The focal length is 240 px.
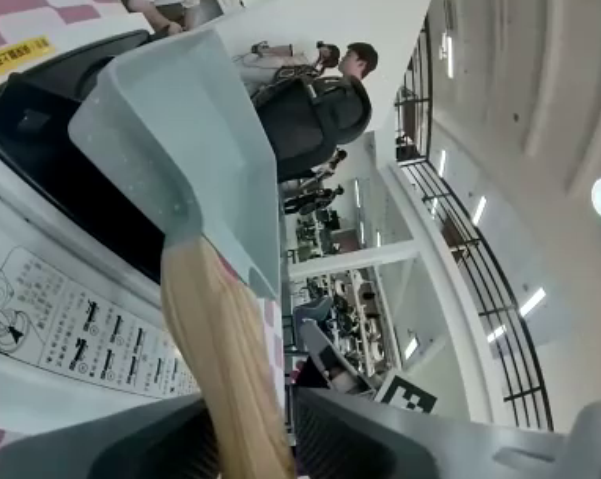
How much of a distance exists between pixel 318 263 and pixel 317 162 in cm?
365.4

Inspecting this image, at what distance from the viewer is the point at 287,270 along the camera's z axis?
431.2 cm

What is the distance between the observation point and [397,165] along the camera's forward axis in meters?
5.524

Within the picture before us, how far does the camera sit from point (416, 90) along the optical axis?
4748 mm

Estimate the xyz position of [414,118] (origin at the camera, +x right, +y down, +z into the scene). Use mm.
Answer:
(2565, -2731, 5029)

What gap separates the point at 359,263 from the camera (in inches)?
164.47

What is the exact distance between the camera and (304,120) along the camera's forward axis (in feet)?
2.630

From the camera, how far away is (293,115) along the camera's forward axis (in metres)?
0.847

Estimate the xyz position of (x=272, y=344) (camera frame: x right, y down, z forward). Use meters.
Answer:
(-0.064, 0.262, 0.548)

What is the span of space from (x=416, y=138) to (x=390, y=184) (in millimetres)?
1444

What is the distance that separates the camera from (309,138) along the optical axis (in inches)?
29.43

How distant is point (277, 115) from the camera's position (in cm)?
90.6
